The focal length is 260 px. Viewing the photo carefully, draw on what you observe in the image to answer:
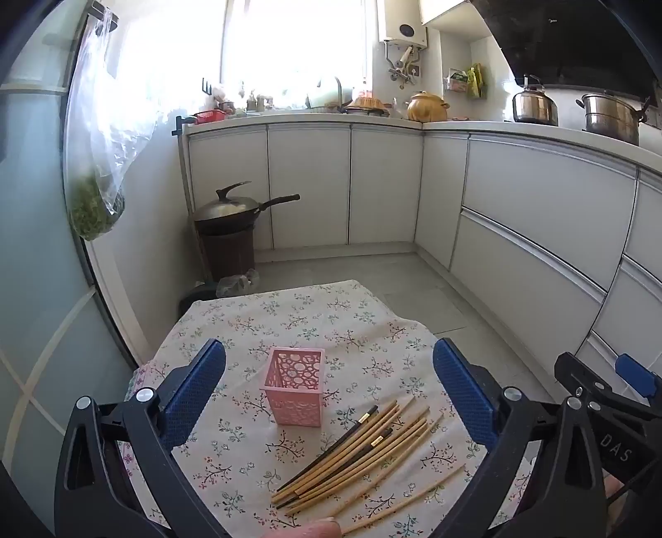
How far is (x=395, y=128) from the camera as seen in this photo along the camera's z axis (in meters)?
1.140

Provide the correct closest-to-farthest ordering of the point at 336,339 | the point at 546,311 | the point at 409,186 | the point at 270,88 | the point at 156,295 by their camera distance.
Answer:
the point at 336,339 → the point at 546,311 → the point at 156,295 → the point at 409,186 → the point at 270,88

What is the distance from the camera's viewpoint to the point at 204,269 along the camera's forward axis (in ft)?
3.156

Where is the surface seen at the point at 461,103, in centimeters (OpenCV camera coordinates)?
(88.3, -113.1, 128.4)

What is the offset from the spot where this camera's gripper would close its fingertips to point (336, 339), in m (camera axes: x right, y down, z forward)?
(0.012, 0.100, 0.361)

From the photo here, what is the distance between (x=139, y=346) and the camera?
1.446 ft

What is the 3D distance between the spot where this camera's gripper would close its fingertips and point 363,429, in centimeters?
27.4

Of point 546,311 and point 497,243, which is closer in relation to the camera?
point 546,311

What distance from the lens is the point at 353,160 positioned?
1.190 meters

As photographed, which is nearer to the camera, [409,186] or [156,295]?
[156,295]

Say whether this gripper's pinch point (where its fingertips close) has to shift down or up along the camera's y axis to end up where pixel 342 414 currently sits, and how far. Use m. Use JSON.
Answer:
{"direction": "down", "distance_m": 0.186}

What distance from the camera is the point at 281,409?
0.306 meters

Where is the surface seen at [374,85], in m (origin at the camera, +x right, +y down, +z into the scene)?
(0.313, -1.326, 1.460)

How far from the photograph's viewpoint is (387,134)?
1.151 meters

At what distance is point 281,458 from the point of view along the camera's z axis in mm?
276

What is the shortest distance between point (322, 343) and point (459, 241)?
0.849m

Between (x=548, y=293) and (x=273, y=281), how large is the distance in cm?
115.0

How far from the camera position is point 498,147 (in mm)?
687

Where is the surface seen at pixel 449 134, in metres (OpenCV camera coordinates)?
(0.541, -0.622, 0.960)

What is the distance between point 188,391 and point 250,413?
0.331 meters

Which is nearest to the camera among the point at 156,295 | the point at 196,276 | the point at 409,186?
the point at 156,295

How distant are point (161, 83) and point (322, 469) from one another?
3.976 feet

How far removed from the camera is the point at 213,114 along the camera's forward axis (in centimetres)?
102.5

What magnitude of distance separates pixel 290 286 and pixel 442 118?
116.6cm

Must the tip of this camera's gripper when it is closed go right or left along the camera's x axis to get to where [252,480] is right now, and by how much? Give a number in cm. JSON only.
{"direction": "left", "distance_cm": 10.4}

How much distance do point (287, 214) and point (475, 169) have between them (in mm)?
914
